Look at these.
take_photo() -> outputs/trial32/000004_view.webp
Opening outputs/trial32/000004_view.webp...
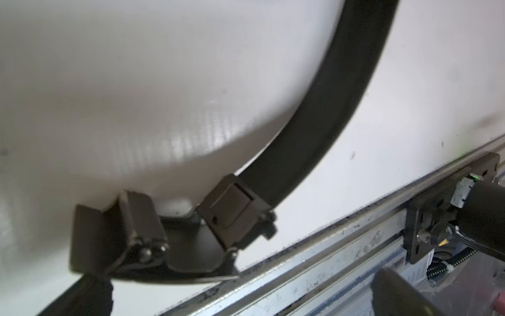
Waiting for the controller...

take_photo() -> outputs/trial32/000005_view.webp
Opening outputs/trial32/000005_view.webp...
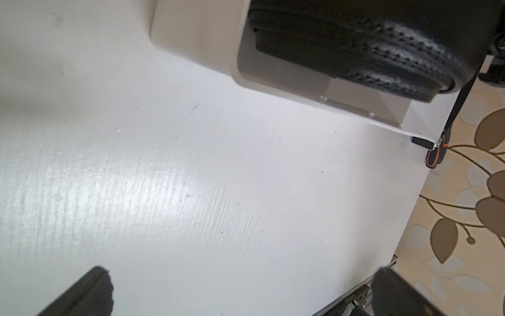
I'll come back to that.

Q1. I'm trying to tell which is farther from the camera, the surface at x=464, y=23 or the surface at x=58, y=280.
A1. the surface at x=58, y=280

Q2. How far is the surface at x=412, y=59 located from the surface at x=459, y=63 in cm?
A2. 2.3 centimeters

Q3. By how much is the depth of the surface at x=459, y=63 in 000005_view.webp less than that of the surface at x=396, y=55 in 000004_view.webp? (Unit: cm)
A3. 9.1 centimeters

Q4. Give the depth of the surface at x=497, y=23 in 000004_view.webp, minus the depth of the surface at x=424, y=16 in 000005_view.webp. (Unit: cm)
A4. 17.9 centimeters

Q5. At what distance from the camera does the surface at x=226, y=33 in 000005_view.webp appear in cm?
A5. 8.5 centimeters

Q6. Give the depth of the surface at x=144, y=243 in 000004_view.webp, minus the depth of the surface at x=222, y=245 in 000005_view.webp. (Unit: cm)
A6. -14.9 centimeters

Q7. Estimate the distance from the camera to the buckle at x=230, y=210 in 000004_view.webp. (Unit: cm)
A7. 13.1 centimeters

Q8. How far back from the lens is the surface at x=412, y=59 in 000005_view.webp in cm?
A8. 10.1 centimeters

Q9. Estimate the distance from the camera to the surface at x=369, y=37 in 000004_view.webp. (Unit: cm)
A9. 14.5 centimeters

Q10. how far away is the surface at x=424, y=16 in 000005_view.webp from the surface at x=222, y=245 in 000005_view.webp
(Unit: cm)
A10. 21.6 centimeters

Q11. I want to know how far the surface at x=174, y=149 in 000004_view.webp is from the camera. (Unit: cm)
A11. 12.7 centimeters

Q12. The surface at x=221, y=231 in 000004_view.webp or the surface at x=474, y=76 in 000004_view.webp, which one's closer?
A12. the surface at x=221, y=231 in 000004_view.webp

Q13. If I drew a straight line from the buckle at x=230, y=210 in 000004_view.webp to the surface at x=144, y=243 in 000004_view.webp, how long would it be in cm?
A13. 4.4 centimeters

